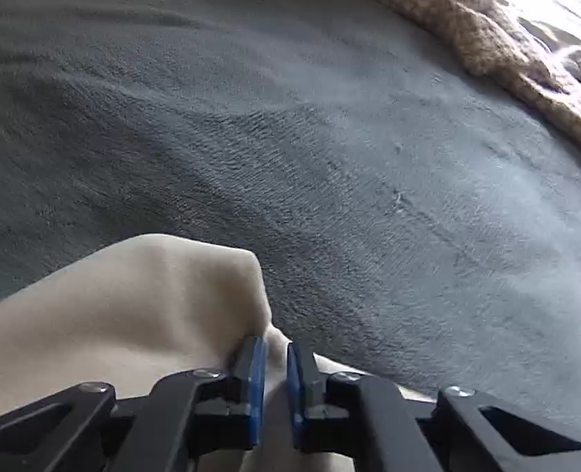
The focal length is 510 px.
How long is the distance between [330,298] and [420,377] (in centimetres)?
5.1

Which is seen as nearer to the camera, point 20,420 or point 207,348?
point 20,420

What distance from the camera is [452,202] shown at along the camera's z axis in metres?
0.286

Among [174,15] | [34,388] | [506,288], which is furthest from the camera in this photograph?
[174,15]

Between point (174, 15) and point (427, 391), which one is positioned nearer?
point (427, 391)

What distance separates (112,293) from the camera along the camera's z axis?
0.492 feet

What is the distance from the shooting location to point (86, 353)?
14.0 centimetres

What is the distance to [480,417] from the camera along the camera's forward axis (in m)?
0.078

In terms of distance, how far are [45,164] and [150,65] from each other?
10.8cm

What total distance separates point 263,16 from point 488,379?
0.316 m

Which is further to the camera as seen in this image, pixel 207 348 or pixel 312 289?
pixel 312 289

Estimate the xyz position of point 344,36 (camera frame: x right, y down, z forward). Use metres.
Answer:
(0.045, -0.163, 0.398)

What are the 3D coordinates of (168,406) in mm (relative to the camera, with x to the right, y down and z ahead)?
(-20, 29, 82)

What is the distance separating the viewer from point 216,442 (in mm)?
92

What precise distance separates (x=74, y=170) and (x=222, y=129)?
8.4 centimetres

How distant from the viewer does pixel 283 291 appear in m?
0.216

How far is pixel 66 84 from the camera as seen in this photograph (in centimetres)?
26.8

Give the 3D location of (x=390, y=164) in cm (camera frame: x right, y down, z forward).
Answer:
(5.8, -4.1, 29.4)

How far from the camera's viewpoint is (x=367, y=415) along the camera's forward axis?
81 millimetres

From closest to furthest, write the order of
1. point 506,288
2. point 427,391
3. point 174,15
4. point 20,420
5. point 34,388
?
point 20,420 < point 34,388 < point 427,391 < point 506,288 < point 174,15

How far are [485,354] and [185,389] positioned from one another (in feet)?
0.562

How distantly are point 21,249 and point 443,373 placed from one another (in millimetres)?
185

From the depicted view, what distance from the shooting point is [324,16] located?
41.8 cm
